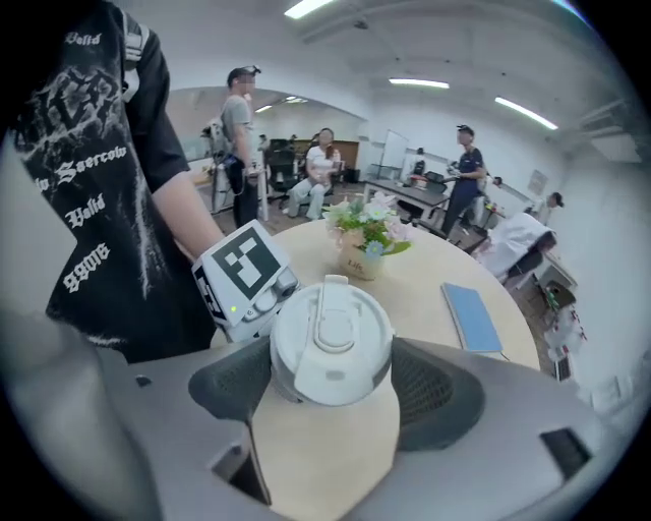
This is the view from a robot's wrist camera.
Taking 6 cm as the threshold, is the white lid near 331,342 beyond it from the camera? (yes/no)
yes
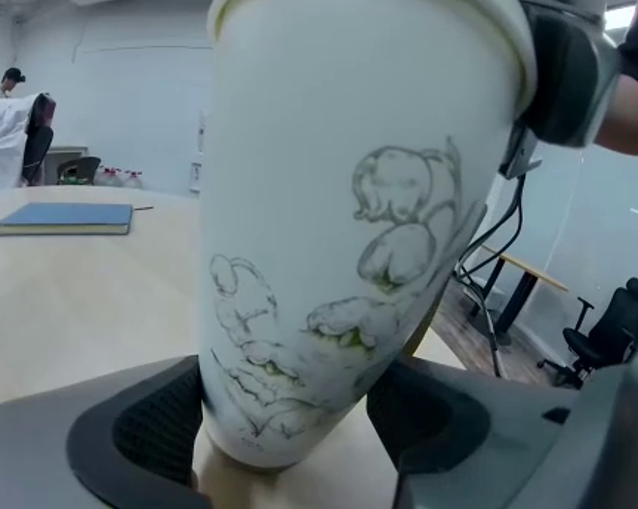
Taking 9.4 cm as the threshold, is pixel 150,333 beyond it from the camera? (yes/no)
yes
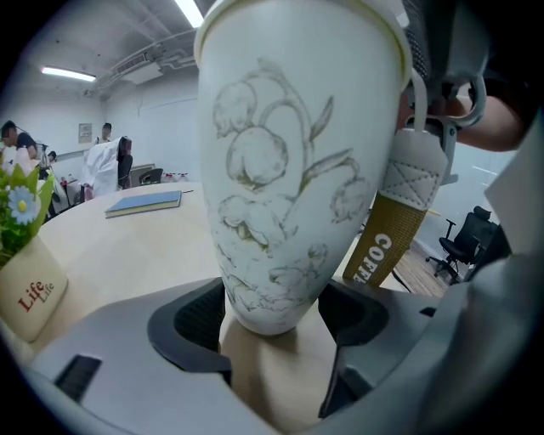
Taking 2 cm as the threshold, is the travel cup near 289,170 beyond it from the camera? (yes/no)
yes
